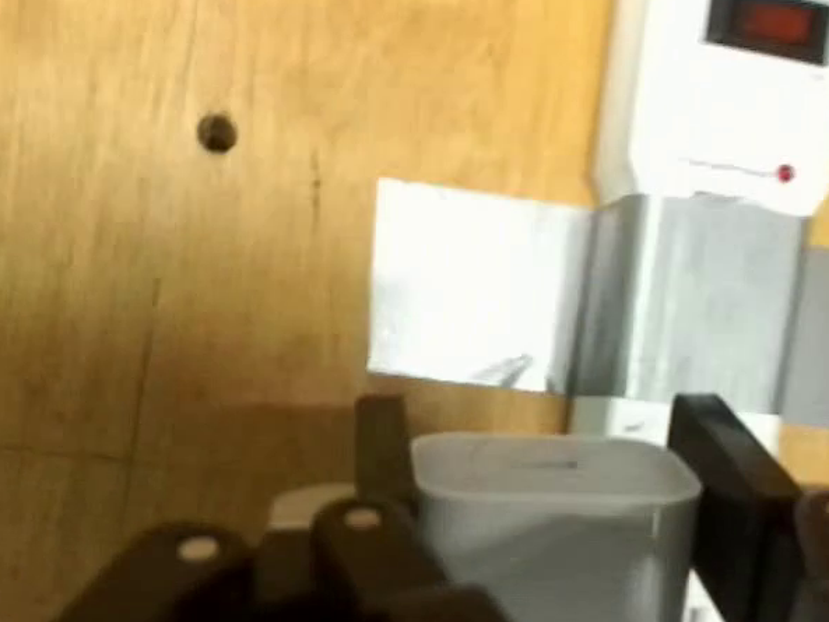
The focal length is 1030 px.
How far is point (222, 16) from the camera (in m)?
0.24
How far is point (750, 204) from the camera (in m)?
0.23
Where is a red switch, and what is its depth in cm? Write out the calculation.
Position in the image: (775, 25)
Edges: (739, 16), (811, 27)
Size in pixels = sqrt((811 - 739)**2 + (27 - 16)**2) = 73 px
Physical size ~ 1.7 cm
Depth = focal length * physical size / size in pixels = 1030 * 1.7 / 73 = 24.0 cm
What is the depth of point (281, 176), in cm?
24.3
